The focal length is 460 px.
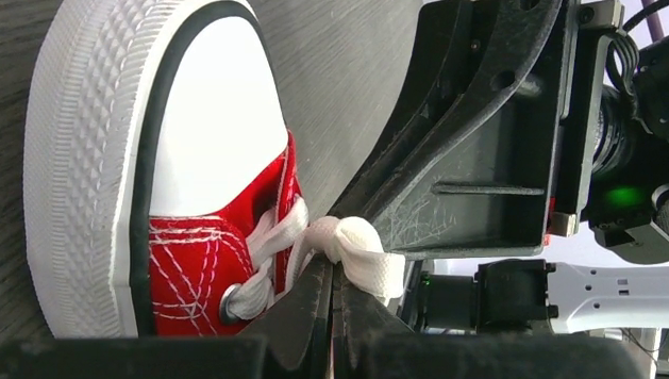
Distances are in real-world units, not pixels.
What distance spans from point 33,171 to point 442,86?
0.14m

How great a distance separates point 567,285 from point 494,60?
36.9cm

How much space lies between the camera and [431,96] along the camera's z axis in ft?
0.57

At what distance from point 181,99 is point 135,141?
0.01 meters

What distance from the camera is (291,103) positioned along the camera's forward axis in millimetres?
239

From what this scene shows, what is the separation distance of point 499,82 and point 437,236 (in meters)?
0.06

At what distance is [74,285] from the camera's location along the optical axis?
3.71 inches

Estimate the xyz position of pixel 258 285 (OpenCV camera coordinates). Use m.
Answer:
(-0.019, 0.025, 0.117)

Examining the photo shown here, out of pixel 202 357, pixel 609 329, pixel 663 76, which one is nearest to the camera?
pixel 202 357

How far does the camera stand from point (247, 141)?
116 mm

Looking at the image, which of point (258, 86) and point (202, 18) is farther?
point (258, 86)

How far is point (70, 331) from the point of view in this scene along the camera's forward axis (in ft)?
0.33

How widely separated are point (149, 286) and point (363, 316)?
1.77 inches

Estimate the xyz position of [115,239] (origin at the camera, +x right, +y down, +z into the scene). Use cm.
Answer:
(-4.3, 1.0, 9.0)

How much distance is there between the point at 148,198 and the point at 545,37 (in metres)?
0.14

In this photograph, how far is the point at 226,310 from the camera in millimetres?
106

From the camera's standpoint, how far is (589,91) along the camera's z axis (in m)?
0.17

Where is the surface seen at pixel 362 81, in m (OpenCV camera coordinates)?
(0.021, -0.082, 0.355)

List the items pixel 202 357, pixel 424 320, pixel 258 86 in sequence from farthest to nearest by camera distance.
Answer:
pixel 424 320
pixel 258 86
pixel 202 357

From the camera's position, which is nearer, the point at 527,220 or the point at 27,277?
the point at 27,277

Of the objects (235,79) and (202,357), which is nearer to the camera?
(202,357)

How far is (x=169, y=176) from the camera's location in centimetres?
9.3

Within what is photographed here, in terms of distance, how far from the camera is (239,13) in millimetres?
111
